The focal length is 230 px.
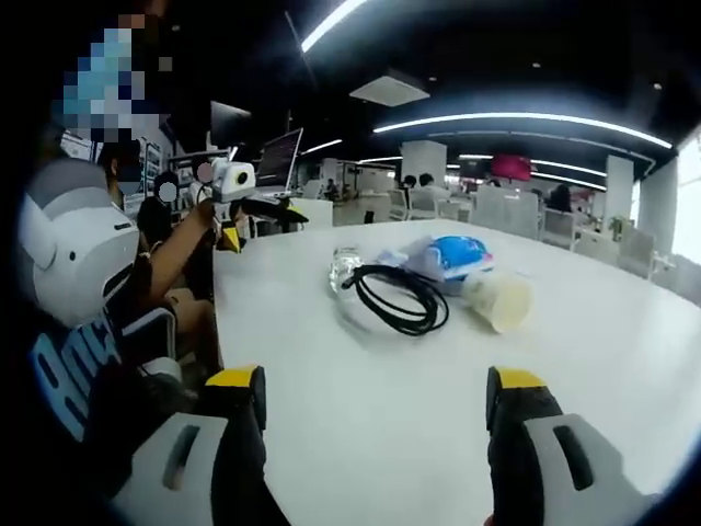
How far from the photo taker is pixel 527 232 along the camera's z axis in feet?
4.275

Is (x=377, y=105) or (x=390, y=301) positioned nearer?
(x=390, y=301)

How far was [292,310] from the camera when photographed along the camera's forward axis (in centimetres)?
30.7

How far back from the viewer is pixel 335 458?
11.9cm

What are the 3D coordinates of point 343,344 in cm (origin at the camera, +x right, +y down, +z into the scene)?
(-3.3, 8.7, 24.8)

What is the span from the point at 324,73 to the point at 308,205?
7.383ft

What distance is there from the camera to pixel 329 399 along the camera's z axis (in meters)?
0.174

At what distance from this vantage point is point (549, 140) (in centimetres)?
345.4

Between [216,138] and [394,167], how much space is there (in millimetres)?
4719

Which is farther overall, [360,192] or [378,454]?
[360,192]

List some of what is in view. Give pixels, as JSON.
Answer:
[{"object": "coil", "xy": [403, 301]}]

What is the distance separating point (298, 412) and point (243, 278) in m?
0.318

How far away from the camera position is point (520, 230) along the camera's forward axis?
4.336 ft

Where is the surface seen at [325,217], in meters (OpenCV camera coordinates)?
(-0.478, -0.490, 2.271)

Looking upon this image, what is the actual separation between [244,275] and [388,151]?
218.79 inches

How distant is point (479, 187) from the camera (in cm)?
142.2

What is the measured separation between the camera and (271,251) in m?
0.571

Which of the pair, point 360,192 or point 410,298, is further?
point 360,192
